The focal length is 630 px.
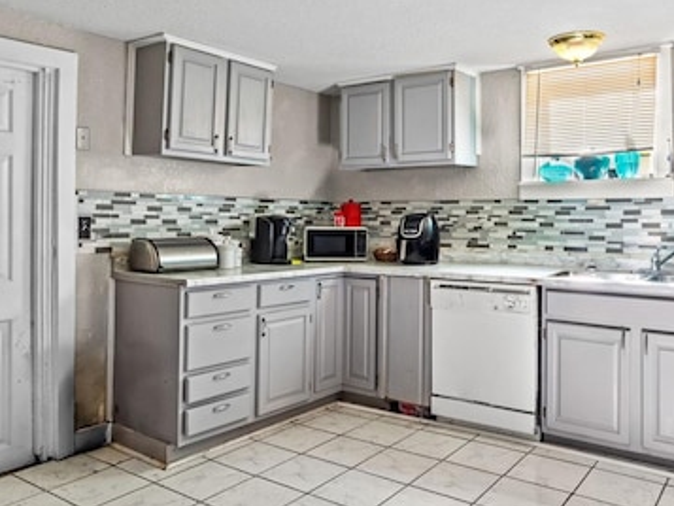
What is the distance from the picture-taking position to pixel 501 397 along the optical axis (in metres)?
3.48

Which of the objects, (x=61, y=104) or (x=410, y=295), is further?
(x=410, y=295)

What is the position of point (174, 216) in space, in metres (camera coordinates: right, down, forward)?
(-0.98, -0.23, 3.88)

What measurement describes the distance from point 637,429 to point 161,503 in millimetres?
2225

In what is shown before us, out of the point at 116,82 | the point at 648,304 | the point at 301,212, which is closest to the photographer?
the point at 648,304

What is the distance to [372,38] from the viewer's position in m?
3.39

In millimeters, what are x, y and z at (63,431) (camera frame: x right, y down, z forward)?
(-1377, 894, 3331)

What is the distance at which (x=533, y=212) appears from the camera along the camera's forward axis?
399 cm

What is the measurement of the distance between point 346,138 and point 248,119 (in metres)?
0.83

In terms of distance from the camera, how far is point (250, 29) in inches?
129

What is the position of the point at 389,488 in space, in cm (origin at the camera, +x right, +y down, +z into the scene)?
(24, 105, 287)

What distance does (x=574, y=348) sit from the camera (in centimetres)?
322

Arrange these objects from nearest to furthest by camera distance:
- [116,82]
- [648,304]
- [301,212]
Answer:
[648,304] < [116,82] < [301,212]

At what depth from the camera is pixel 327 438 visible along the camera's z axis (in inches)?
140

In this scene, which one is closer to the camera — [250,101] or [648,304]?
[648,304]

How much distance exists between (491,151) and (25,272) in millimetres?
2875

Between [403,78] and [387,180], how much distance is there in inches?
32.2

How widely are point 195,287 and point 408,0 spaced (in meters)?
1.73

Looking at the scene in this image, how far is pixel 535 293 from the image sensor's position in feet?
10.9

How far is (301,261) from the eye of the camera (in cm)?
448

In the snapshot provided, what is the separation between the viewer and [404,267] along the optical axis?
409 cm

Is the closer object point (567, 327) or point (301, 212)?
point (567, 327)

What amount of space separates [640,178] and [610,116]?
0.43 metres
